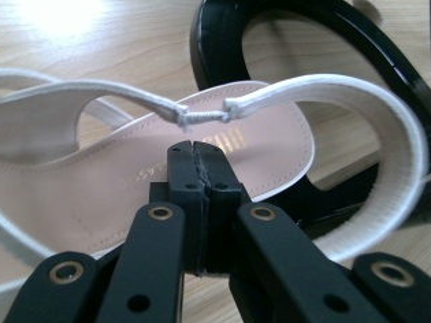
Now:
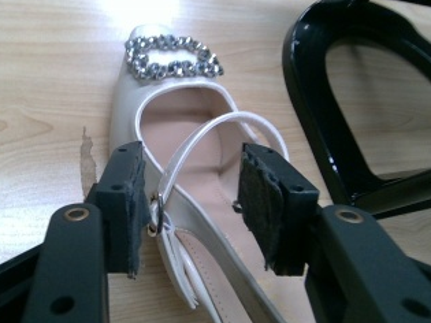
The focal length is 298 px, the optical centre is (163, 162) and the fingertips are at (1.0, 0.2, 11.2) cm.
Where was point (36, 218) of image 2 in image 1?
out of view
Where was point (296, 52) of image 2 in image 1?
[203, 41]
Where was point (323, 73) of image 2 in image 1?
[241, 61]
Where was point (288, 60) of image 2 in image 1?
[196, 53]
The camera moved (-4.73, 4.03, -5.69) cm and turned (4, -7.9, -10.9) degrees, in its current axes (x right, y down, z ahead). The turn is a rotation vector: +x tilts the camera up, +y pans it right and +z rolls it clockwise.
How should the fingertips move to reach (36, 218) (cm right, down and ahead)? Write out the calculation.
Match in image 1: out of view, so can't triangulate
Estimated depth ≈ 15.8 cm
Right of the camera = (x − centre x) × depth / focal length = (36 − 163) × 15.8 / 298 = -6.7 cm
Down from the camera = (y − centre y) × depth / focal length = (218 − 162) × 15.8 / 298 = 3.0 cm
Offset = (right, down, depth) − fingertips = (-6.7, 3.0, 15.8) − (1.0, 0.2, 11.2) = (-7.7, 2.8, 4.6) cm
Between the fingers? no
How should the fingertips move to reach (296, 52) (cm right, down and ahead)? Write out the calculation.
Match in image 1: (203, 41)
Lens distortion: small
Corrected for the turn = (203, 41) rotated by (-4, 7.9, 10.9) degrees = (265, 75)
Disparity in x = 265 − 296 = -31 px
Pixels from centre = 265 − 163 = 102 px
Depth = (focal length × move right − pixels from centre × move ahead) / disparity = (298 × (-4.73) − 102 × (-5.69)) / (-31) = (-1409.54 − (-580.38)) / (-31) = -829.16 / (-31) = 26.7 cm
Right of the camera ≈ 12.1 cm
Down from the camera ≈ -10.0 cm
Offset = (right, down, depth) − fingertips = (12.1, -10.0, 26.7) − (1.0, 0.2, 11.2) = (11.1, -10.2, 15.5) cm
Between the fingers? no
